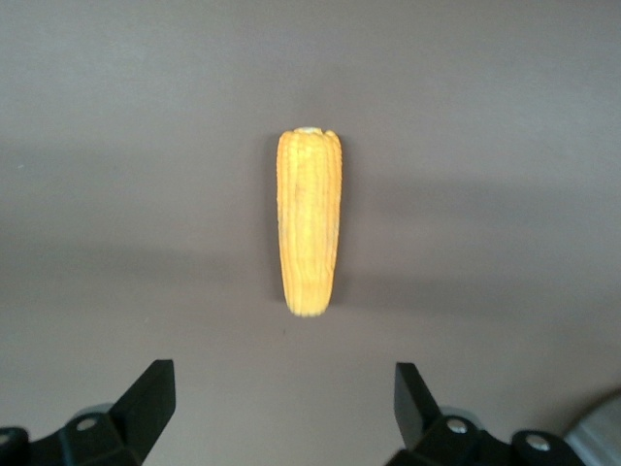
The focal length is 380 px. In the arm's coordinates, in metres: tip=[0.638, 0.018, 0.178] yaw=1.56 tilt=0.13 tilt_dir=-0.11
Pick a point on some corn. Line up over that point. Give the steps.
Corn: at (309, 162)
Where the gripper would land: (299, 266)
Gap right in the picture ≈ 0.008 m
Gap up in the picture ≈ 0.081 m
Picture right, in the arm's axes = (cos(yaw), sin(yaw)) = (cos(1.56), sin(1.56)) = (0.011, 1.000)
Picture up, in the arm's axes = (-sin(yaw), cos(yaw)) = (-1.000, 0.011)
Move = gap right × picture right + gap up × picture up = 0.008 × (0.011, 1.000) + 0.081 × (-1.000, 0.011) = (-0.081, 0.009) m
Target = tip + move = (0.638, 0.018) + (-0.081, 0.009) = (0.557, 0.027) m
Distance to move = √((-0.081)² + 0.009²) = 0.081 m
Already lined up (within 0.02 m)? 0.081 ≥ 0.02, so no
